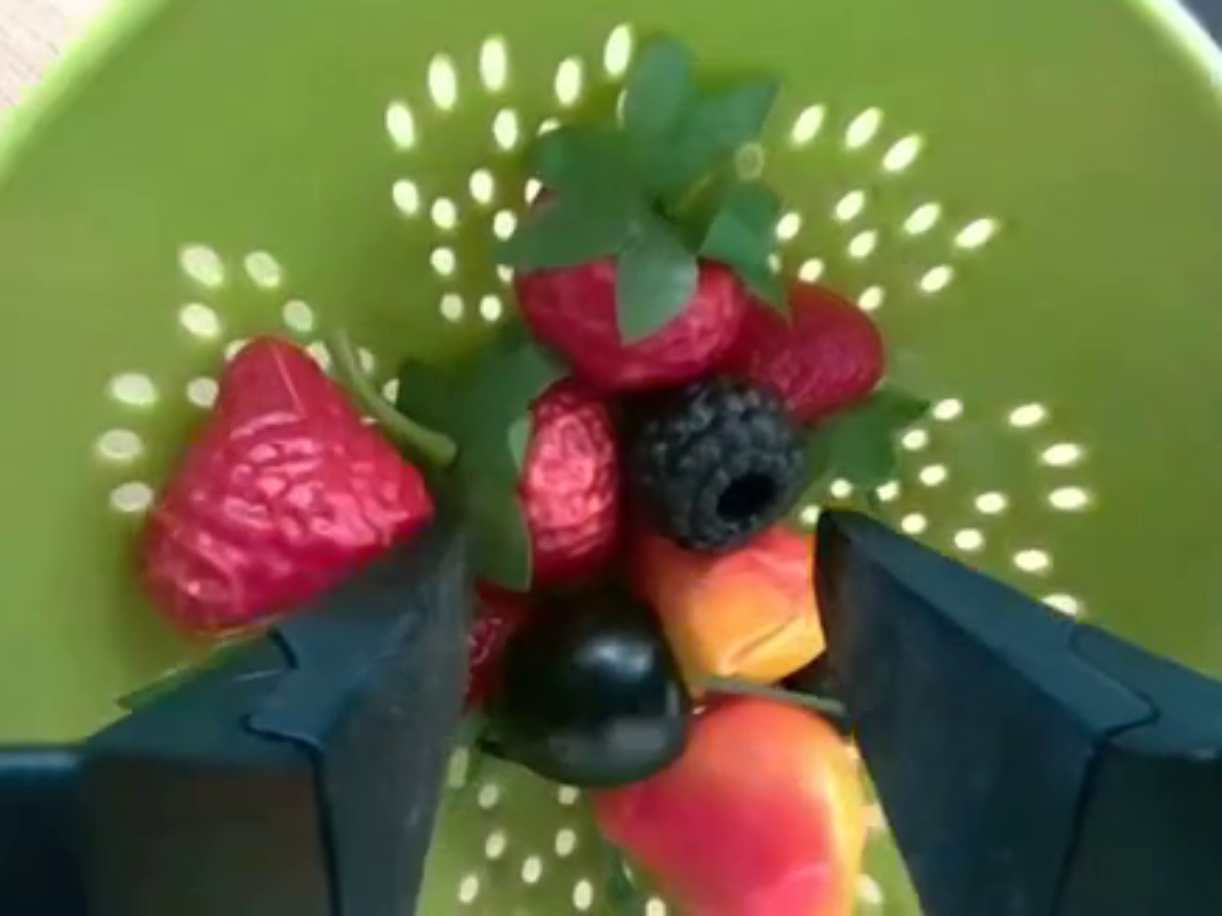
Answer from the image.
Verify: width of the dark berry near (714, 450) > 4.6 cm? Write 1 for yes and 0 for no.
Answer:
0
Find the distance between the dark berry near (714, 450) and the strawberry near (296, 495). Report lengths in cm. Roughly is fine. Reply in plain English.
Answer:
Measured in 3D, the distance from the dark berry near (714, 450) to the strawberry near (296, 495) is 5 cm.
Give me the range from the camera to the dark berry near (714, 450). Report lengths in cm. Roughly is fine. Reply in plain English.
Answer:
Seen from the camera, the dark berry near (714, 450) lies at a depth of 11 cm.
